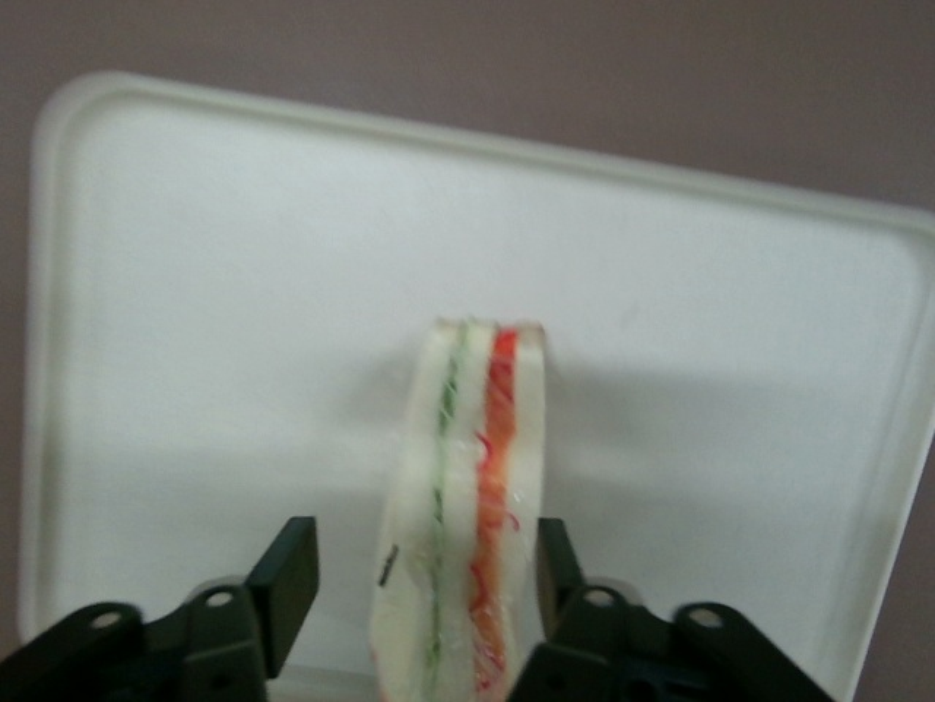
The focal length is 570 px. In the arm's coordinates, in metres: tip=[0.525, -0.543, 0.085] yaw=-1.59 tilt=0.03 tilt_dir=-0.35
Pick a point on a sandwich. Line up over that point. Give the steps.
Sandwich: pixel (468, 483)
Where the gripper would land: (434, 501)
Gap right in the image ≈ 0.012 m
Gap up in the image ≈ 0.006 m
Image right, in the arm's axes = (cos(yaw), sin(yaw)) = (cos(-1.59), sin(-1.59)) = (-0.019, -1.000)
Image up, in the arm's axes = (-sin(yaw), cos(yaw)) = (1.000, -0.019)
Move = gap right × image right + gap up × image up = 0.012 × (-0.019, -1.000) + 0.006 × (1.000, -0.019) = (0.006, -0.012) m
Goal = tip + move = (0.525, -0.543) + (0.006, -0.012) = (0.531, -0.555) m
Distance to move = √(0.006² + (-0.012)²) = 0.013 m
Lined up already (within 0.02 m)? 0.013 < 0.02, so yes
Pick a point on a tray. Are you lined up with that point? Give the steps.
Tray: pixel (221, 291)
Where the gripper would land: (434, 501)
Gap right in the image ≈ -0.091 m
Gap up in the image ≈ 0.070 m
Image right, in the arm's axes = (cos(yaw), sin(yaw)) = (cos(-1.59), sin(-1.59)) = (-0.019, -1.000)
Image up, in the arm's axes = (-sin(yaw), cos(yaw)) = (1.000, -0.019)
Move = gap right × image right + gap up × image up = -0.091 × (-0.019, -1.000) + 0.070 × (1.000, -0.019) = (0.072, 0.090) m
Goal = tip + move = (0.525, -0.543) + (0.072, 0.090) = (0.597, -0.453) m
Distance to move = √(0.072² + 0.090²) = 0.115 m
Lined up (within 0.02 m)? 0.115 ≥ 0.02, so no
